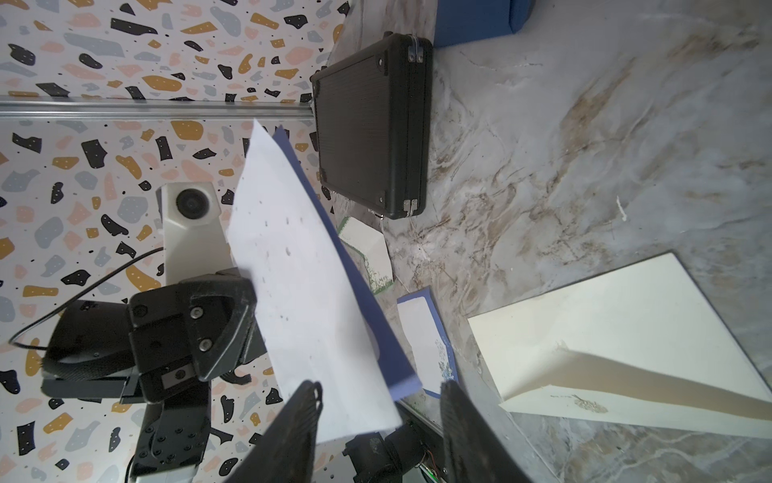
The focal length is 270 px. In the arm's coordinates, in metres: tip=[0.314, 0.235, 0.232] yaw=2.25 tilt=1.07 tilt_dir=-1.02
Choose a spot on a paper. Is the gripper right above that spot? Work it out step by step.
Paper: pixel (620, 347)
Spot straight below the gripper: (389, 390)
Error right in the image ≈ 0.000 m
Error up in the image ≈ -0.069 m (as if seen from straight overhead; perspective puts the point's pixel above the landing spot)
Image right, in the arm's axes = (cos(yaw), sin(yaw)) = (cos(2.25), sin(2.25)) = (-0.628, 0.778)
Image up, in the arm's axes = (-sin(yaw), cos(yaw)) = (-0.778, -0.628)
Move = error right × image right + error up × image up = 0.000 × (-0.628, 0.778) + (-0.069) × (-0.778, -0.628) = (0.054, 0.043) m
New position = tip + move = (0.314, 0.235) + (0.054, 0.043) = (0.368, 0.278) m
Distance to move = √(0.054² + 0.043²) = 0.069 m
Lined up (within 0.02 m)? 0.069 ≥ 0.02, so no
